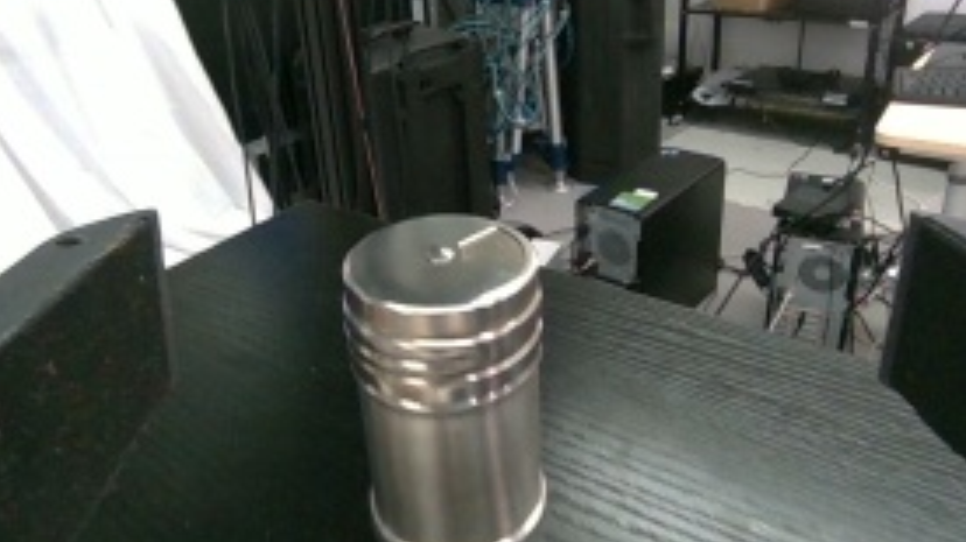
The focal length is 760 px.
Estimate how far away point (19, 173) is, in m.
1.631
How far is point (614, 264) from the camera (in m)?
1.629
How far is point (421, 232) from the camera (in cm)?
17.2
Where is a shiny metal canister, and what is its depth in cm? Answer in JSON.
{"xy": [442, 298], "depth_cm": 14.4}
